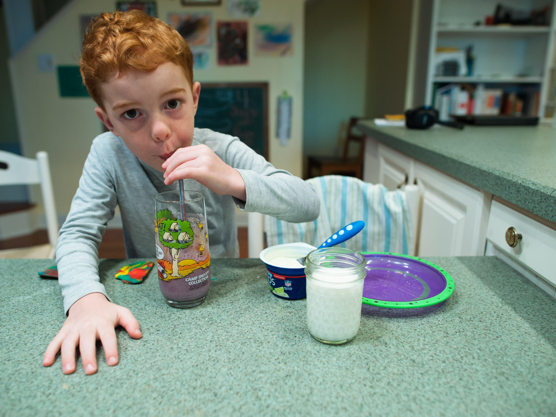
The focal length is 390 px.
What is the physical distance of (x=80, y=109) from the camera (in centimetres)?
297

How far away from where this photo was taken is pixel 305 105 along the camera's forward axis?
4.64m

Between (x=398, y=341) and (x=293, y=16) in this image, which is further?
(x=293, y=16)

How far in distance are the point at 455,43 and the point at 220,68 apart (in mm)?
1978

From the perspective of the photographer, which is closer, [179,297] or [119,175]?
[179,297]

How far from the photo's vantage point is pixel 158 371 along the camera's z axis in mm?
446

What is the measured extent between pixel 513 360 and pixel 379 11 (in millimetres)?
4501

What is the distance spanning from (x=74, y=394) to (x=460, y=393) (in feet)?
1.34

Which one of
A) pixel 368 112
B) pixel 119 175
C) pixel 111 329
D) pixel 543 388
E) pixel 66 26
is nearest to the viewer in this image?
pixel 543 388

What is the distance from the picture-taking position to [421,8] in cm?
334

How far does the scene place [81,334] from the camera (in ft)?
1.60

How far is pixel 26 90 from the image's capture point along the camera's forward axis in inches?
116

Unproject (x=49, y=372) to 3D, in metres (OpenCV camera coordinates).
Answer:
(-0.27, 0.19, 0.45)

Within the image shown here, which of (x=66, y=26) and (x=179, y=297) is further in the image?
(x=66, y=26)

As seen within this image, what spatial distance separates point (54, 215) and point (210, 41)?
1902 mm

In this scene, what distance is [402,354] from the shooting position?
48 centimetres

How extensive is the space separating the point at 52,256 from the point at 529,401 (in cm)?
153

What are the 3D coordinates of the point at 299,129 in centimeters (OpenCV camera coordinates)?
(17, -63, 311)

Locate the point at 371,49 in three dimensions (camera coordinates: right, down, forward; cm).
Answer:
(107, -181, 452)

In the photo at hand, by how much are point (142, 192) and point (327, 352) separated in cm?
60

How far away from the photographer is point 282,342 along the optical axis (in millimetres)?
500

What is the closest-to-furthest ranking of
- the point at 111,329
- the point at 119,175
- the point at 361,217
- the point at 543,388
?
the point at 543,388, the point at 111,329, the point at 119,175, the point at 361,217

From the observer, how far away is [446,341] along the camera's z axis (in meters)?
0.51
